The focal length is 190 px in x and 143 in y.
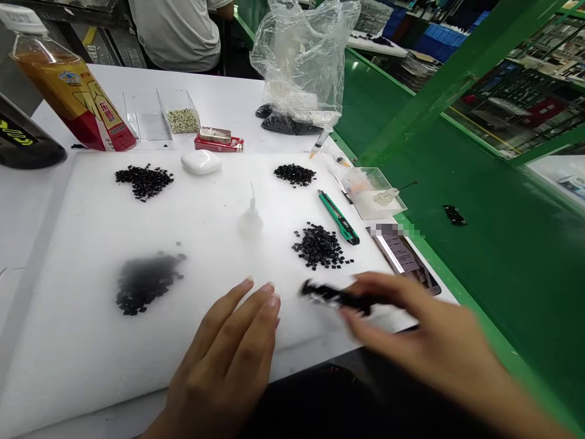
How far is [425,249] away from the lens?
38.7 cm

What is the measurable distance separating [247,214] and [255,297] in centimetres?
11.3

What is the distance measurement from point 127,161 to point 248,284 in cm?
31.5

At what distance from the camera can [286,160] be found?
1.239ft

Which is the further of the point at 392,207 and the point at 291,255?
the point at 392,207

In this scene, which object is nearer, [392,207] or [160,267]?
[160,267]

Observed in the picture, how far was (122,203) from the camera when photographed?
0.241 m

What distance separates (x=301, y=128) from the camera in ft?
1.513

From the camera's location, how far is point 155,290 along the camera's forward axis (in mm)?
195

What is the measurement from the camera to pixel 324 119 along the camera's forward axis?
0.465 metres

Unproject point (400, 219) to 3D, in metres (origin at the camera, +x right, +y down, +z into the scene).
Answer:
(0.217, 0.000, 0.400)

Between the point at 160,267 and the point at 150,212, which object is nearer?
the point at 160,267

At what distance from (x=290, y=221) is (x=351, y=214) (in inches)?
4.58

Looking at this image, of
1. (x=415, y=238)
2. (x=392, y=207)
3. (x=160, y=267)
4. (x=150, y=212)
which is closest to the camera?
(x=160, y=267)

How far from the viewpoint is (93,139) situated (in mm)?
274

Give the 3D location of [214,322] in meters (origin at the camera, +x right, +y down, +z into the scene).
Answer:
(-0.067, 0.116, 0.158)

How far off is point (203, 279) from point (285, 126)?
454 millimetres

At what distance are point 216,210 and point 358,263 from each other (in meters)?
0.231

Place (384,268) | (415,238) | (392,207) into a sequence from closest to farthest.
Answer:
(384,268) → (392,207) → (415,238)

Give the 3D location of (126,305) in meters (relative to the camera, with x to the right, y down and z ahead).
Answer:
(-0.171, 0.118, 0.184)

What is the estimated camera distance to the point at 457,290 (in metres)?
0.331

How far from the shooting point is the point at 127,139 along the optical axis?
306 mm

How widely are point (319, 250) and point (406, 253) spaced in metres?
0.166
